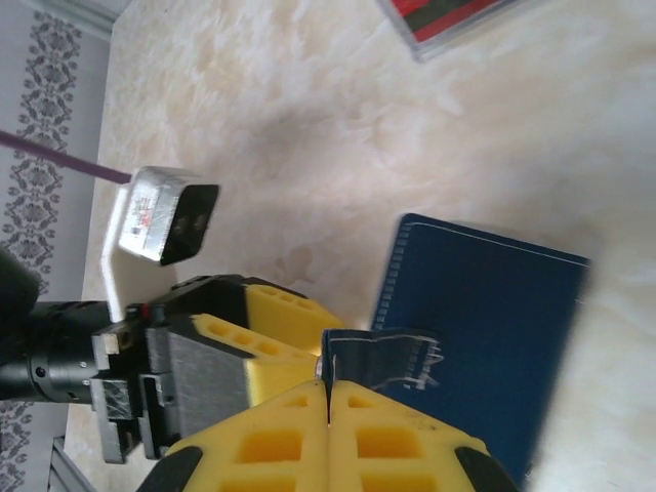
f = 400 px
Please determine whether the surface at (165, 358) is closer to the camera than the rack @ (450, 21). Yes
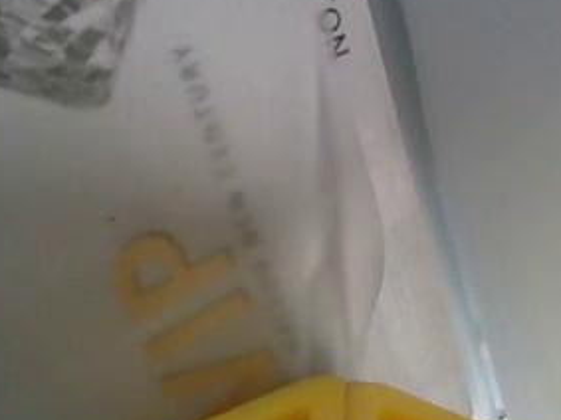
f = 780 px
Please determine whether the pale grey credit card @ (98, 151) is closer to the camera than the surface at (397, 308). Yes
